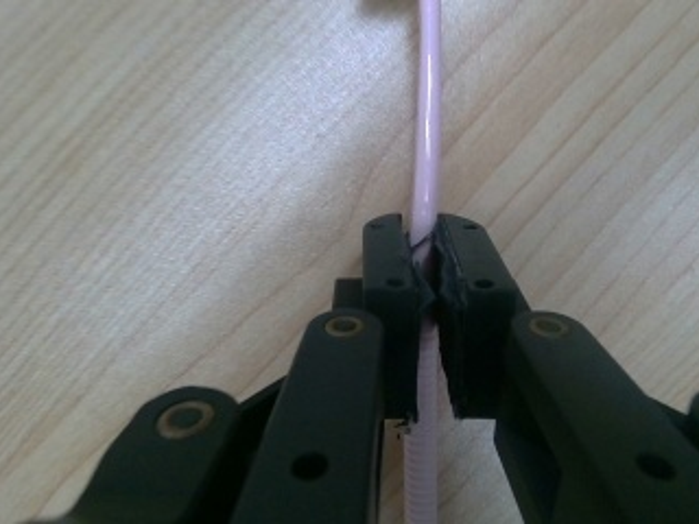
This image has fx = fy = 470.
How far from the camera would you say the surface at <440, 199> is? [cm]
11.5cm, roughly.
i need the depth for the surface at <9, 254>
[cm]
The surface at <9, 254> sits about 11.8cm away.
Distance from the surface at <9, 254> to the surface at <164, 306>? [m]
Looks like 0.038m.
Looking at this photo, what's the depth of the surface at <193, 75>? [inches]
Estimated at 4.4in.
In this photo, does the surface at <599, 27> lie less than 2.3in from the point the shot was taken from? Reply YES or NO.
NO
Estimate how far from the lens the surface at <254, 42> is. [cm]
11.1cm or so.
